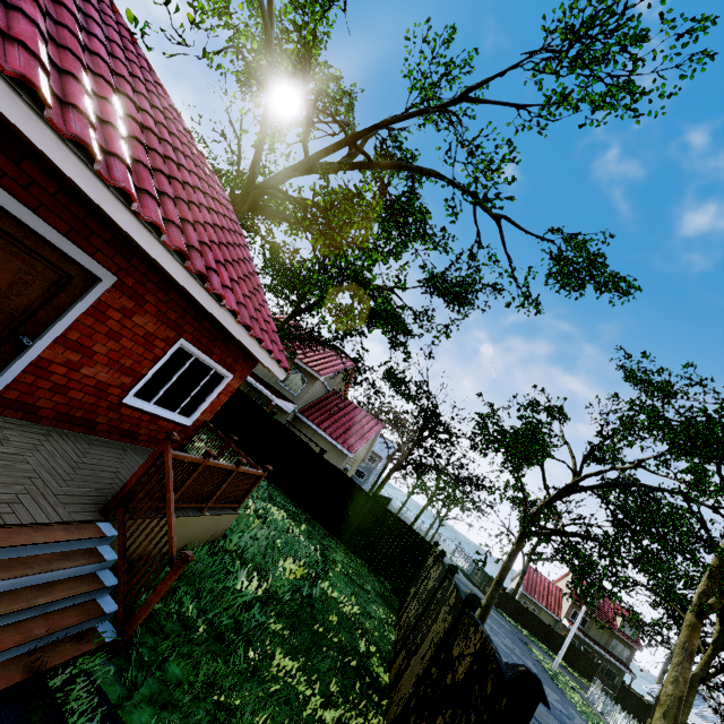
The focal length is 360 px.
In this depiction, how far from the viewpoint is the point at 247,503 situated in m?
10.4

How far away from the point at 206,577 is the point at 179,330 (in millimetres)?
4109

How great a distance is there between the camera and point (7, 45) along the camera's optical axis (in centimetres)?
283

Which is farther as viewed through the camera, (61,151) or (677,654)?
(677,654)

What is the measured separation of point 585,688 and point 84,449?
4676cm

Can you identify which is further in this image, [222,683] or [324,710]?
[324,710]

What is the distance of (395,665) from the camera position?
7.80 m

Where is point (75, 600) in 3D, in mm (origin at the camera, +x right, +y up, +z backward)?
(-2833, -2352, -3576)

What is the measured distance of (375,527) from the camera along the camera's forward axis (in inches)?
583

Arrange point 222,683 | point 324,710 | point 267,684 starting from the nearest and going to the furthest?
point 222,683
point 267,684
point 324,710

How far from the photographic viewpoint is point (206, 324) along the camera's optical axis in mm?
6652

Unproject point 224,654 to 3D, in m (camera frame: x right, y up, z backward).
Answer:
(-1.82, -3.87, -4.79)

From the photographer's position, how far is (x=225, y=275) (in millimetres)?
6328

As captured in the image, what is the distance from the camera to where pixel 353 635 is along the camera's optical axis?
815 centimetres

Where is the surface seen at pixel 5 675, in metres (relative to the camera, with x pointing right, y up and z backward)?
(-2.78, -2.45, -2.82)

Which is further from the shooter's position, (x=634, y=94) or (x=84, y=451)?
(x=634, y=94)

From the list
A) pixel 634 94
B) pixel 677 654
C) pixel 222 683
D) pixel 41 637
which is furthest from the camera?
pixel 677 654

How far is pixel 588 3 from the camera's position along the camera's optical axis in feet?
41.4

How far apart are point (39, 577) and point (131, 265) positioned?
367 centimetres

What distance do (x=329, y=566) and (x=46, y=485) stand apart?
9.22 meters

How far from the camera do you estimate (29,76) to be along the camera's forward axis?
9.18 feet

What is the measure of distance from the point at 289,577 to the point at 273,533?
1.73m

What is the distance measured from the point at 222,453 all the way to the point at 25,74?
669 cm
